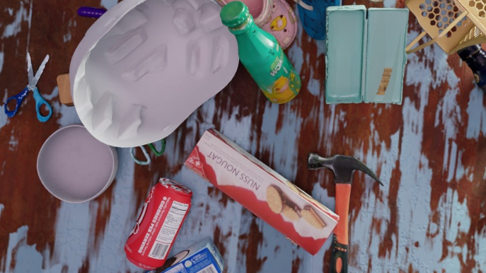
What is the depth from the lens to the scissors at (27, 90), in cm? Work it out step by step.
Edges: (45, 55), (45, 122)
Actual size across the line of sight ≈ 11.8 cm
Size in the image = 122 − 55 = 67 px
Focal length ≈ 650 px
Distance = focal length × actual size / size in the image = 650 × 11.8 / 67 = 114.5 cm
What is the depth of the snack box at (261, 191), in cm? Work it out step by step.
Edges: (196, 143), (328, 237)
Actual size across the line of sight ≈ 27.7 cm
Size in the image = √((328 − 196)² + (237 − 143)²) = 162 px
Distance = focal length × actual size / size in the image = 650 × 27.7 / 162 = 111.1 cm
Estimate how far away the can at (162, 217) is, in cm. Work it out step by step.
Edges: (177, 182), (138, 267)
Actual size across the line of sight ≈ 16.0 cm
Size in the image = √((177 − 138)² + (267 − 182)²) = 94 px
Distance = focal length × actual size / size in the image = 650 × 16.0 / 94 = 110.6 cm
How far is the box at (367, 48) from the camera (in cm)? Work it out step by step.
Edges: (363, 5), (363, 102)
Actual size across the line of sight ≈ 16.3 cm
Size in the image = 102 − 5 = 97 px
Distance = focal length × actual size / size in the image = 650 × 16.3 / 97 = 109.2 cm
